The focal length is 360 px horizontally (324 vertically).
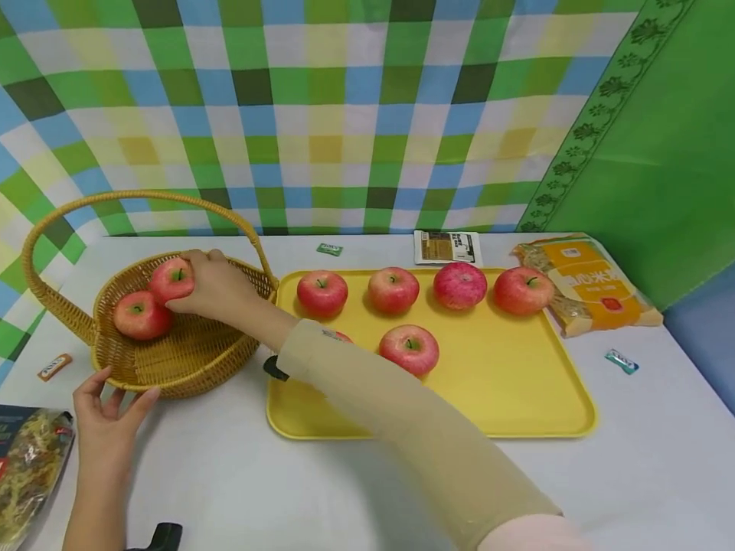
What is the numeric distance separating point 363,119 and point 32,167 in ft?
1.71

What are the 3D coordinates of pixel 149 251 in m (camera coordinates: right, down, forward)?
(-0.508, -0.062, 0.779)

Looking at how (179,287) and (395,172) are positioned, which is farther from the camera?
(395,172)

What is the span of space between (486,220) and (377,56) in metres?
0.40

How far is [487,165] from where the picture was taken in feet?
2.12

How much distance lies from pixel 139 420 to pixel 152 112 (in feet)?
1.59

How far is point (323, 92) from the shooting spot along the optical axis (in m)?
0.51

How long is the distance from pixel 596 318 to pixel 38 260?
89.8 cm

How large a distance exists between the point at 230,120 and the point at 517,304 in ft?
1.78

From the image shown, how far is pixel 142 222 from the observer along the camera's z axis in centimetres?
65.9

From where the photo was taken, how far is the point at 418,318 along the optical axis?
607 millimetres

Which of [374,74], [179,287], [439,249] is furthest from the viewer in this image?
[439,249]

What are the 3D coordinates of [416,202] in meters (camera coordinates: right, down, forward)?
(0.089, -0.149, 0.684)

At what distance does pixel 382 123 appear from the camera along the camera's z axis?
1.814 ft

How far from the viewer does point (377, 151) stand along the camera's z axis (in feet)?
1.96

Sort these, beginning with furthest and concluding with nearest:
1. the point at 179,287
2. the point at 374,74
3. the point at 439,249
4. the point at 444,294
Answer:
the point at 439,249
the point at 444,294
the point at 374,74
the point at 179,287

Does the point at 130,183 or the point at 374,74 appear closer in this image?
the point at 374,74

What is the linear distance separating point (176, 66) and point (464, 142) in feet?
1.45

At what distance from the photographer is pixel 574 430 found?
1.635ft

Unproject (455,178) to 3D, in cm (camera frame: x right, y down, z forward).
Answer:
(14.8, -18.6, 64.9)

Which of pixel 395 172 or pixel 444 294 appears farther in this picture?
pixel 395 172

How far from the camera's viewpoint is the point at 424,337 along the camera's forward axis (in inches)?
19.69

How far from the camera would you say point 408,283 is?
0.56 meters
